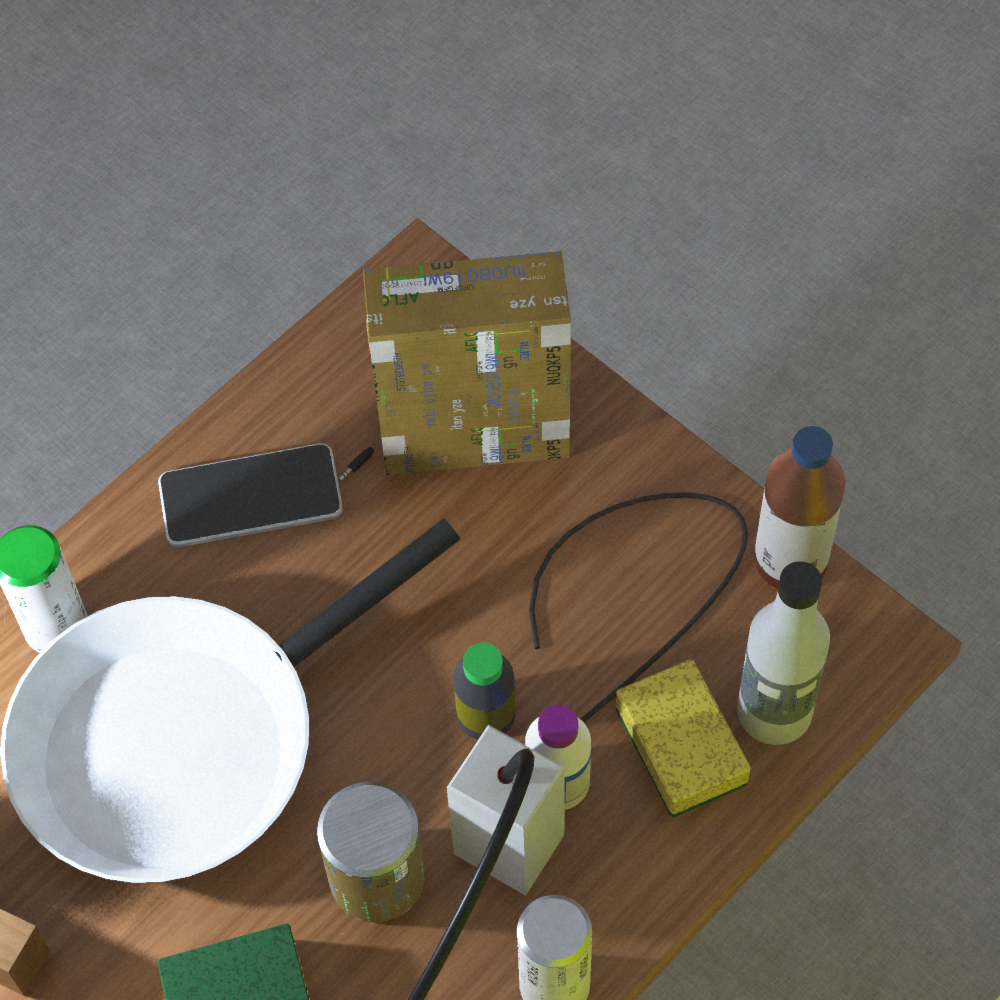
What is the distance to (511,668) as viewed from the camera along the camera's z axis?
72.56 inches

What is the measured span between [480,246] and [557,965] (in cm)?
146.4

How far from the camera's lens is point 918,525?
2782 millimetres

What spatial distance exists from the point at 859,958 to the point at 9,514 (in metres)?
1.105

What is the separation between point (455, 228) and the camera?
2.996 m

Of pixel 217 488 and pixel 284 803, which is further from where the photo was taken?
pixel 217 488

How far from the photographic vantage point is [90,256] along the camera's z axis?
2.988 metres

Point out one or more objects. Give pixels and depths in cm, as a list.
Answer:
- plug [358,462]: 200.7 cm

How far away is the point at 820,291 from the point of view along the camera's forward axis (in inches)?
115.75

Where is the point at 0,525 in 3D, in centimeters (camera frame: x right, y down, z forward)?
(-58.8, 3.0, 280.7)

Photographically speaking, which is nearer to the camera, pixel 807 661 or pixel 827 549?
pixel 807 661

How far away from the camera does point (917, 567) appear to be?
275.6cm

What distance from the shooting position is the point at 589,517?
78.02 inches

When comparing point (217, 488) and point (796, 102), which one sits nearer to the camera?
point (217, 488)

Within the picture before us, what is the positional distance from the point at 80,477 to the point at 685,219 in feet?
2.679

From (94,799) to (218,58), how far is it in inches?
59.19

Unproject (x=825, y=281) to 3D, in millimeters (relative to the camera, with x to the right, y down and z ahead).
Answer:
(402, -270, 2947)

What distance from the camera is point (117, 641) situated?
1.920 meters
